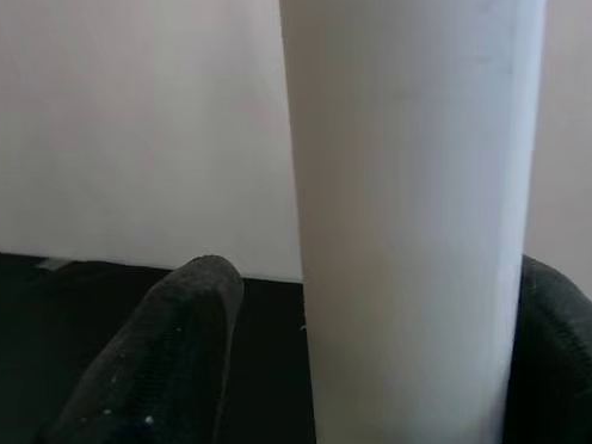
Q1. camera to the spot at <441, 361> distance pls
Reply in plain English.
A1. Its depth is about 6.5cm.

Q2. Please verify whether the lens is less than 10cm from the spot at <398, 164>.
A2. Yep

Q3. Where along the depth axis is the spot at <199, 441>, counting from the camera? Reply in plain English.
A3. The camera is 6.7cm from the spot at <199, 441>.

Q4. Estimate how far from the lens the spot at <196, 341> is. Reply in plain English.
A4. I'd say 7.1cm.

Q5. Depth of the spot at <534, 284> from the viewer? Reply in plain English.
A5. It's about 7.4cm away.

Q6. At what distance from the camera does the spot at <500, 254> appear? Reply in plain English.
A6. It's 6.3cm away.

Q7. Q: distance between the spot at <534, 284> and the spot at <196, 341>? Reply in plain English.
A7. It comes to 5.2cm.

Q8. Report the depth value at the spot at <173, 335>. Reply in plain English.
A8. I'd estimate 7.0cm.

